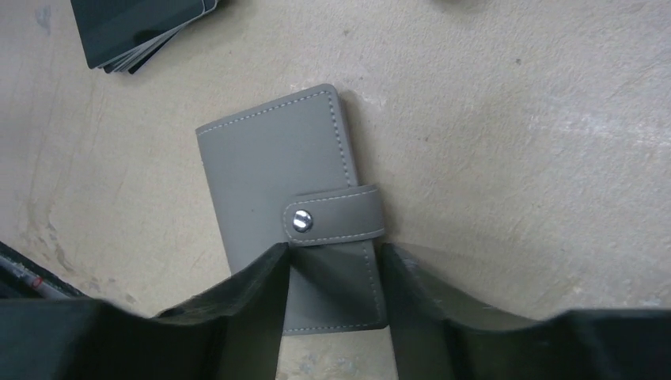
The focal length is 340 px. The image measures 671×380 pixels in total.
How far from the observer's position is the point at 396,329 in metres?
0.120

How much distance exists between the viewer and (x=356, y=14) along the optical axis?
0.465ft

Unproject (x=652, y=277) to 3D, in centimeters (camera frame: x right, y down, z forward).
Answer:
(10.7, 2.8, 11.7)

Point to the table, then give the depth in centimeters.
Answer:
[515, 119], 12.5 centimeters

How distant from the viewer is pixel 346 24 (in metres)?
0.144

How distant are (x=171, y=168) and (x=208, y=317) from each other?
0.151m

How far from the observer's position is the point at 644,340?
31mm

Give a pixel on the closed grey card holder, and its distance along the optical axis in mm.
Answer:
[270, 175], 151 mm

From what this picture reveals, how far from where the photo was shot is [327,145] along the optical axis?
0.140 metres

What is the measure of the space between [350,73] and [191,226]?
12.4 centimetres

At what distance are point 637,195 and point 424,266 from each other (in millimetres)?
78

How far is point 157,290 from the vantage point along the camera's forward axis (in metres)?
0.216

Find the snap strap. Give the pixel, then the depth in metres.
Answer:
[340, 214], 0.139 metres

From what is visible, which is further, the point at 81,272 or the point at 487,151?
the point at 81,272

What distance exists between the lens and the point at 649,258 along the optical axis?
116mm

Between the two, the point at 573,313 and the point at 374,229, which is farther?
the point at 374,229

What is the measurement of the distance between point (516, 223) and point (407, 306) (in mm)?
61

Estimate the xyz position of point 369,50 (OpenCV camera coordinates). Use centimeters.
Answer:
(1.1, -6.0, 14.2)

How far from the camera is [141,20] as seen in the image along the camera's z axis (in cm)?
16.7

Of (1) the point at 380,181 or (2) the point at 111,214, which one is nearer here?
(1) the point at 380,181
